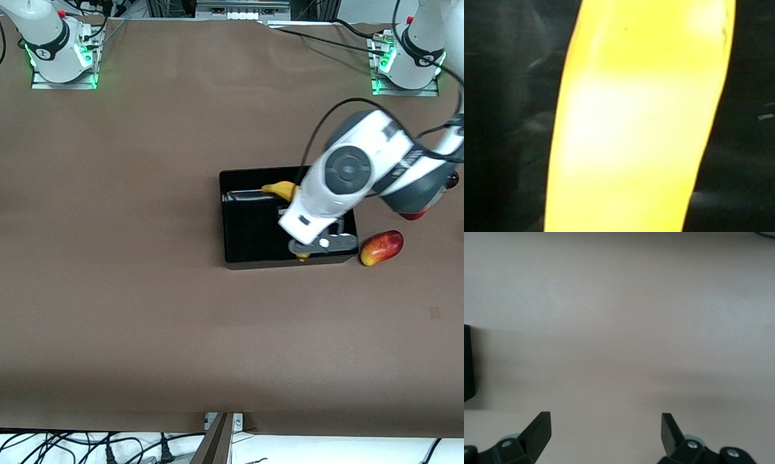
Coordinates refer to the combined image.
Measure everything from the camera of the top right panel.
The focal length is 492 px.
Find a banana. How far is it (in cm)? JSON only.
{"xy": [636, 141], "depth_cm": 10.7}
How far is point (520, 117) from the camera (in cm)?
33.6
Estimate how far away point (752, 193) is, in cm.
35.0
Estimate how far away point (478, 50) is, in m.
0.320
